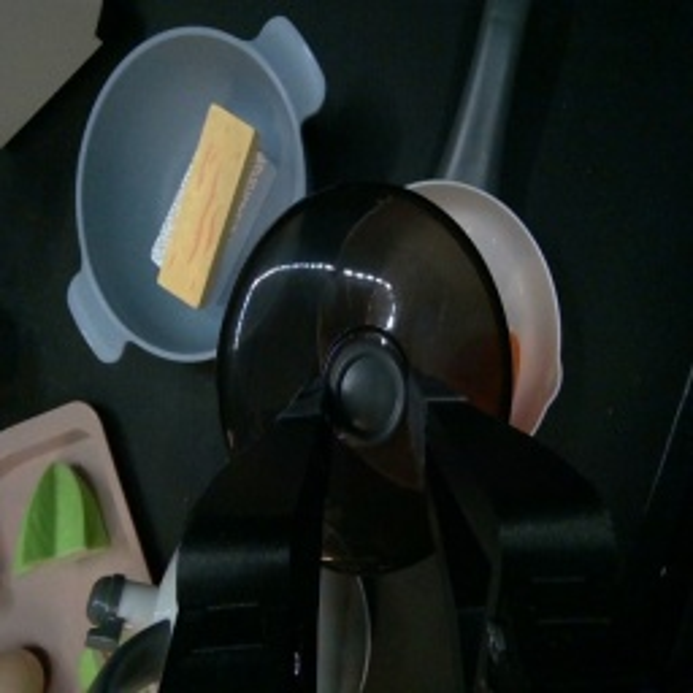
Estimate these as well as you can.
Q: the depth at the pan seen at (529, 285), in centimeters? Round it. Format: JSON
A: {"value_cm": 22}
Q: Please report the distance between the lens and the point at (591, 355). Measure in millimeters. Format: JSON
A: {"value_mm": 227}
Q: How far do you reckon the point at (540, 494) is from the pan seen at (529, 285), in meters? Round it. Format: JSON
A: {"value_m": 0.17}
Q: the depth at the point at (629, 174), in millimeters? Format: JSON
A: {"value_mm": 221}
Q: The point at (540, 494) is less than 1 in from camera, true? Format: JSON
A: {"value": false}
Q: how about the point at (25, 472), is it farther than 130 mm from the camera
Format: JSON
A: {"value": true}
